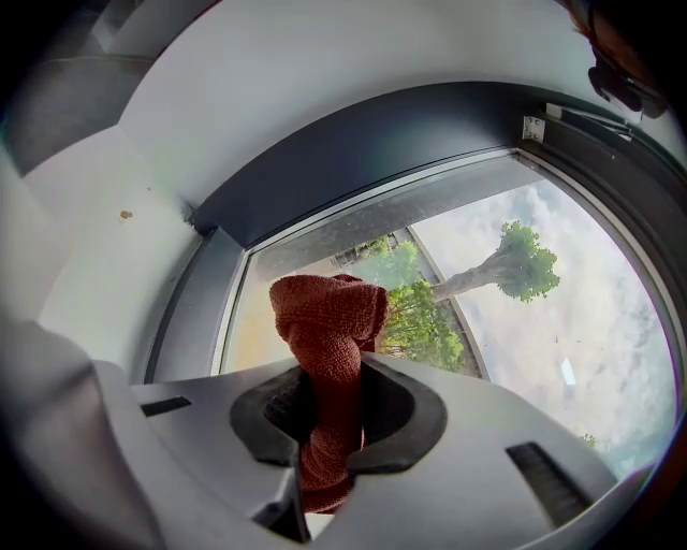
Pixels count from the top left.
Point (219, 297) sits 21cm from the camera.
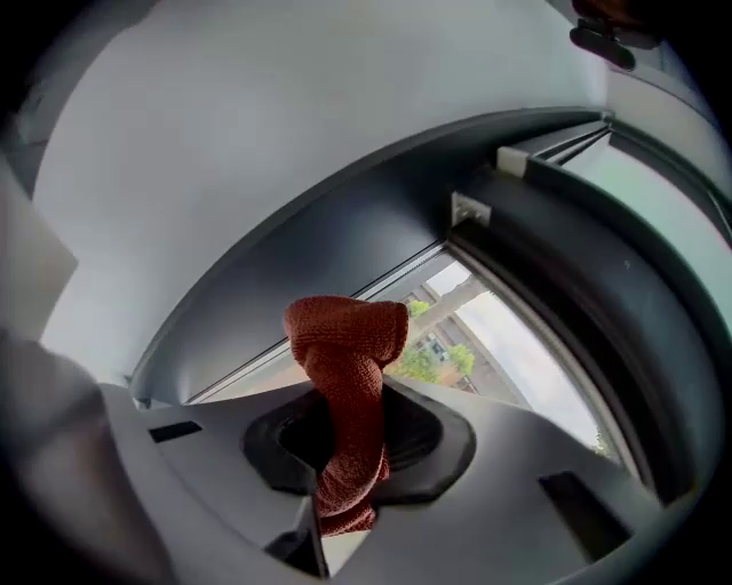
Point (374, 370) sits 8cm from the camera.
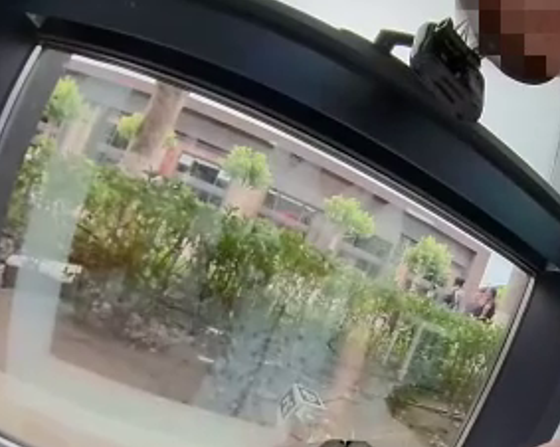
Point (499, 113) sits 40cm from the camera.
